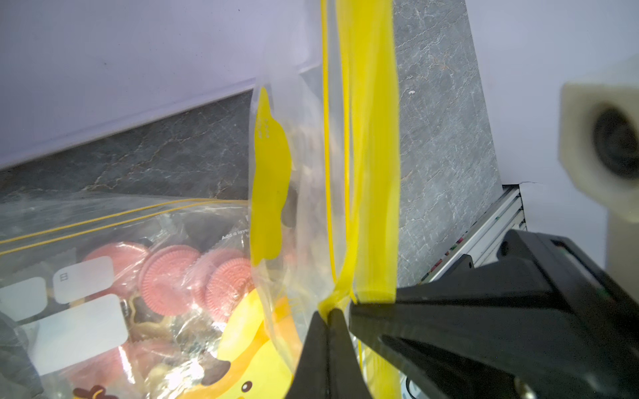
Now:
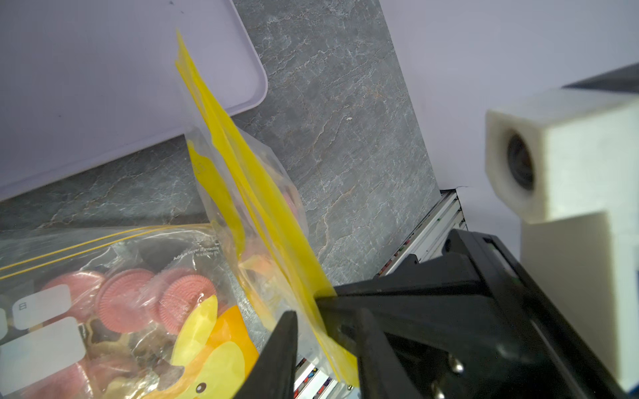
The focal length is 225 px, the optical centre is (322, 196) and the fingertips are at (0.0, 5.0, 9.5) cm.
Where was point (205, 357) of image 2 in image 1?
[252, 354]
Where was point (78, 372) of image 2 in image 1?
[120, 356]
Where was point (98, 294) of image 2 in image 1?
[142, 269]
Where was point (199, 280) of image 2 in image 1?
[248, 264]
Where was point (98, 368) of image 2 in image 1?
[140, 351]
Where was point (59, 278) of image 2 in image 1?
[102, 248]
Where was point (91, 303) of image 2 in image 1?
[134, 280]
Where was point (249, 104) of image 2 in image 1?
[308, 64]
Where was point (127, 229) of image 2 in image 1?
[172, 199]
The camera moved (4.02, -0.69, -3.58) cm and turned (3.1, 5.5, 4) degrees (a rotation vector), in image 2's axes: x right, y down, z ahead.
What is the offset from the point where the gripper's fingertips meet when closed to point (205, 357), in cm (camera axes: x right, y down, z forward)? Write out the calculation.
Same point in image 1: (252, 354)
Lens distortion: small
With the camera's turn undone = (252, 354) rotated by (-3.1, -5.5, -4) degrees = (237, 385)
Disparity in x = 237 − 205 = 32 px
Pixels from centre = 237 − 322 = -85 px
Depth = (focal length × move right − pixels from centre × move ahead) ÷ disparity = (225 × 4.02 − (-85) × (-3.58)) ÷ 32 = (904.5 − 304.3) ÷ 32 = 600.2 ÷ 32 = 18.8 cm
Right of the camera ≈ -9.8 cm
Down from the camera ≈ 12.7 cm
Offset = (right, down, depth) − fingertips = (-9.8, 12.7, 18.8) − (0.0, 5.0, 9.5) = (-9.8, 7.7, 9.3) cm
Between the fingers? no
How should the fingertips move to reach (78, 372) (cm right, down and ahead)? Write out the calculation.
Same point in image 1: (120, 356)
Lens distortion: small
With the camera's turn undone = (120, 356) rotated by (-3.1, -5.5, -4) degrees = (81, 409)
Disparity in y = 409 − 372 = 37 px
Pixels from centre = 409 − 196 = 213 px
Depth = (focal length × move down − pixels from centre × move ahead) ÷ disparity = (225 × (-0.69) − 213 × (-3.58)) ÷ 37 = (-155.25 − (-762.54)) ÷ 37 = 607.29 ÷ 37 = 16.4 cm
Right of the camera ≈ -17.8 cm
Down from the camera ≈ 12.1 cm
Offset = (right, down, depth) − fingertips = (-17.8, 12.1, 16.4) − (0.0, 5.0, 9.5) = (-17.8, 7.1, 6.9) cm
Between the fingers? no
